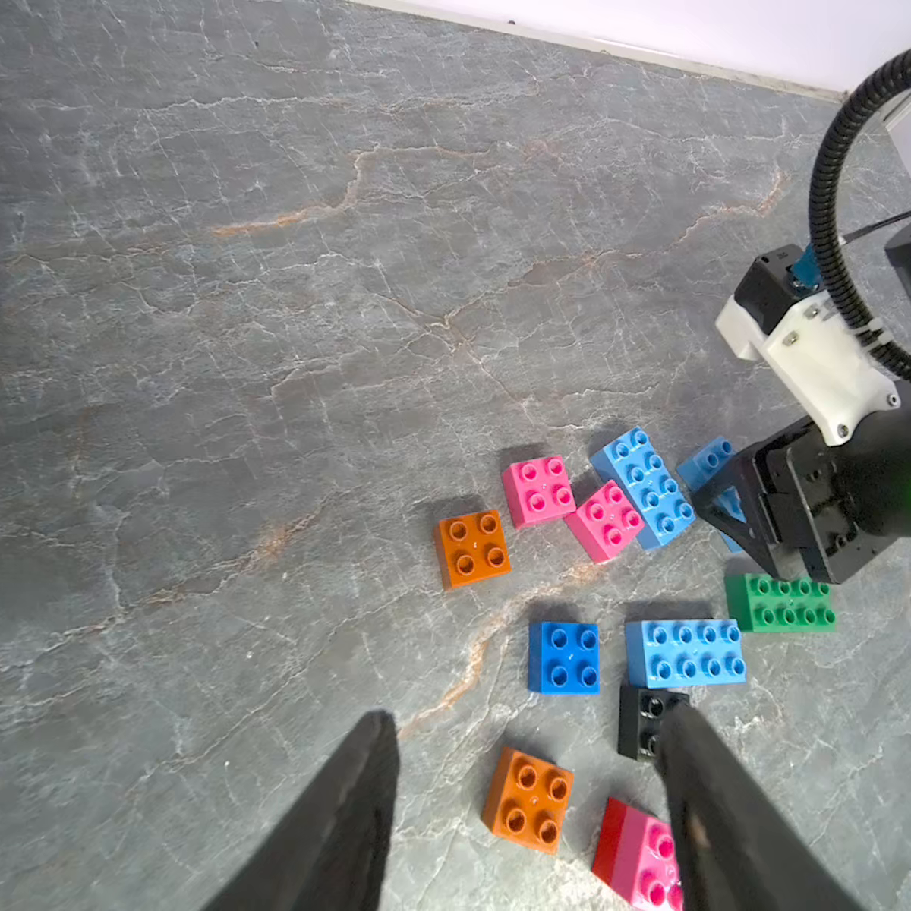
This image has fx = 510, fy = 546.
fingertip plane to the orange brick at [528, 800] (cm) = 7.7
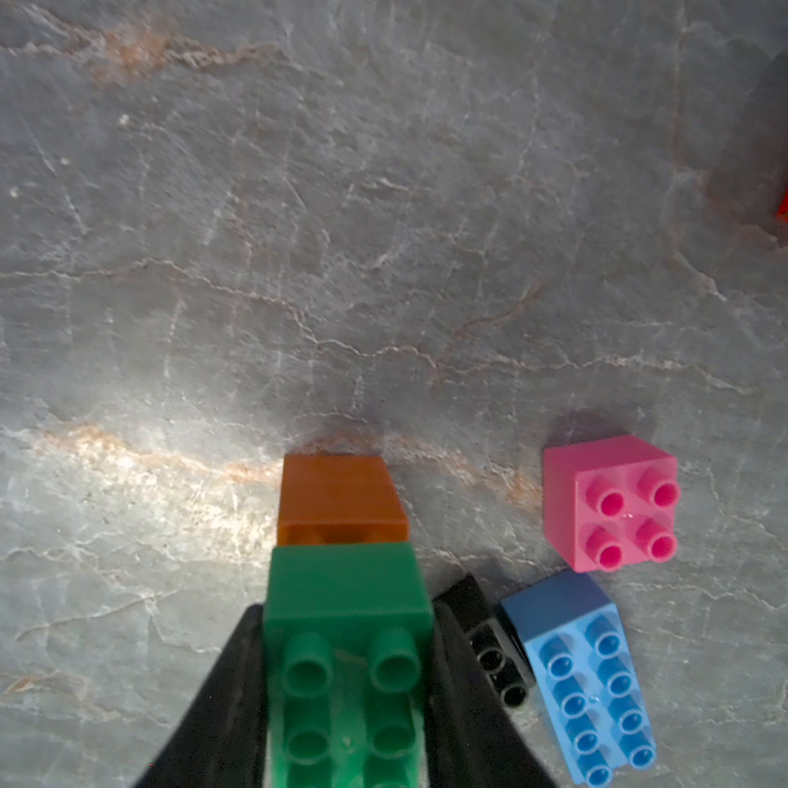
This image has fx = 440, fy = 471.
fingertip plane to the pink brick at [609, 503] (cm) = 4.0
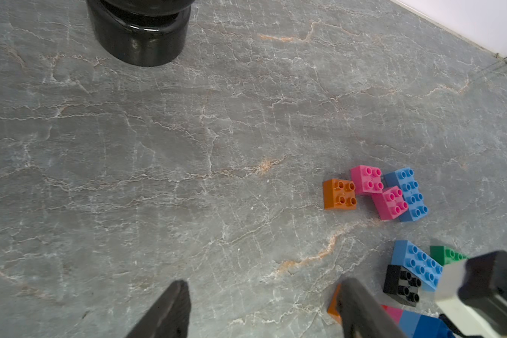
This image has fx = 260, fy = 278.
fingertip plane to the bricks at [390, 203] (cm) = 19.7
